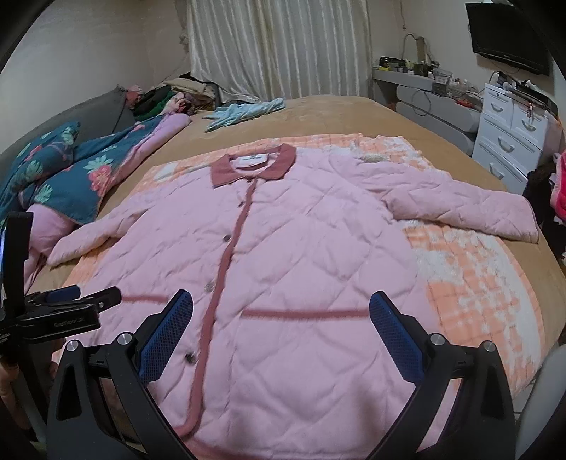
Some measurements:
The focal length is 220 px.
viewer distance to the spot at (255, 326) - 21.2 centimetres
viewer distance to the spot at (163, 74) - 196.2 centimetres
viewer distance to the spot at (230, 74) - 209.2 centimetres
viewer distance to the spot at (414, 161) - 49.9 centimetres
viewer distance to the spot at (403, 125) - 77.0 centimetres
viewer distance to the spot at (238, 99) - 223.8 centimetres
